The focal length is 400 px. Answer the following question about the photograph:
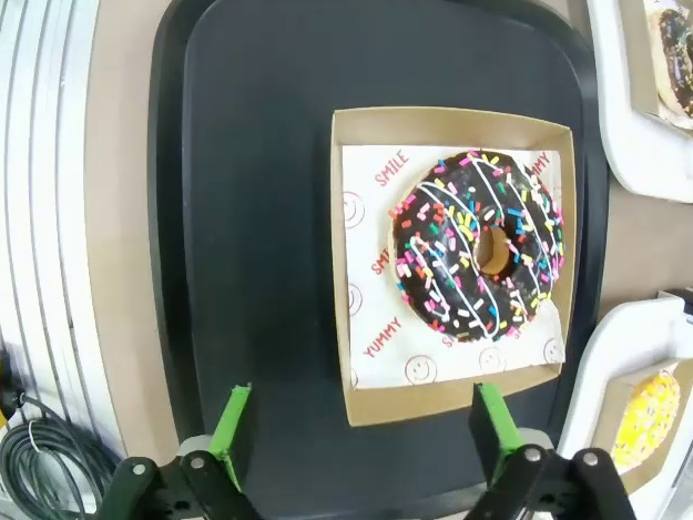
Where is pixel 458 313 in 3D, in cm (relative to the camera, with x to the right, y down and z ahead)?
(5.2, 2.4, 18.0)

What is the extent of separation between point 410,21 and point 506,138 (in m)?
0.076

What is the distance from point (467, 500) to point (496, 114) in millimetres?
230

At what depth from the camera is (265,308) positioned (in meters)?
0.193

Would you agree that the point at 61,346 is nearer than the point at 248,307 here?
No

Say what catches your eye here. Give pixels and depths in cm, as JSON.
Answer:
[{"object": "black tray", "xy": [251, 217], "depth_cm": 18.6}]

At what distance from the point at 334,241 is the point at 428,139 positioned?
6.6cm

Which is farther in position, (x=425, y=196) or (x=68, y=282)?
(x=68, y=282)

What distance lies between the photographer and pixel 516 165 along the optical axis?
0.177m

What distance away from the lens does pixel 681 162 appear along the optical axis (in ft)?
0.788

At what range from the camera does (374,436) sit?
20.8 cm

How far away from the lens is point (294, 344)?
0.197 meters

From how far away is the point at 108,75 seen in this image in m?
0.161

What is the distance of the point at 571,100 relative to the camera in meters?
0.193

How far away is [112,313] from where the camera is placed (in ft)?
0.603

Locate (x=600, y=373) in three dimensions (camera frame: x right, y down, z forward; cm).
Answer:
(17.9, 7.8, 23.8)

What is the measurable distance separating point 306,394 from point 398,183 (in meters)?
0.116
